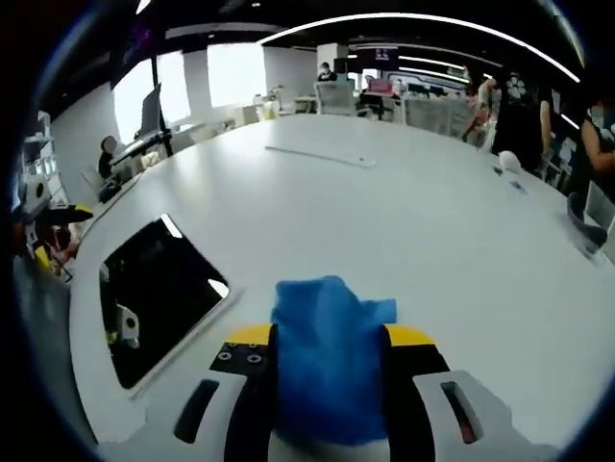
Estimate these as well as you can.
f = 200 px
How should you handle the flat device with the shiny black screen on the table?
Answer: Gently, without pressing or scratching the screen.
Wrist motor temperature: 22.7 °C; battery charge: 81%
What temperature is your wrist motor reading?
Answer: 22.7 °C
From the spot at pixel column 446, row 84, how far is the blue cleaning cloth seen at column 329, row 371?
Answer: about 5987mm
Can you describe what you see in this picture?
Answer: A gripper with yellow and black jaws is over a white table with a black-screened device on it, in an office with people, chairs and bright windows in the background.
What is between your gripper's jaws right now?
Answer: A blue cloth.
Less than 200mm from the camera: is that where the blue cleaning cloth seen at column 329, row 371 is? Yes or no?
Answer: yes
